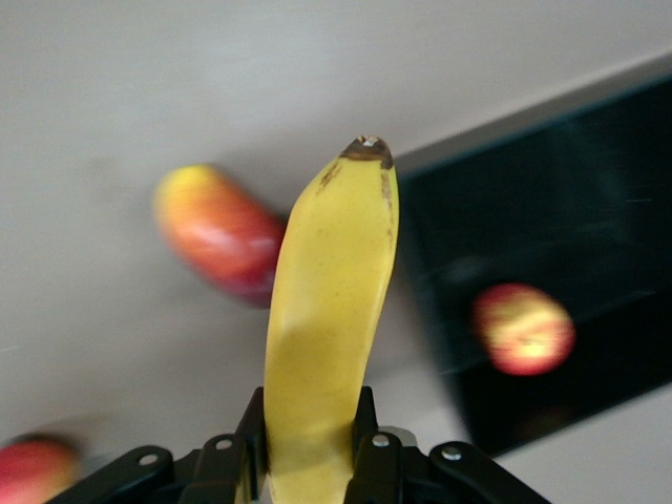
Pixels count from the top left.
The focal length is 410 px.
Operator: In terms of distance from the camera, does the box @ (x=597, y=180) exceed the banana @ (x=331, y=305)?
(A) Yes
(B) No
Robot: A
Operator: Depth reading at pixel (x=508, y=235)?
(A) 24 centimetres
(B) 36 centimetres
Robot: B
Operator: Does pixel (x=634, y=453) or pixel (x=223, y=92) sit farther from the camera?
(A) pixel (x=223, y=92)
(B) pixel (x=634, y=453)
Robot: B
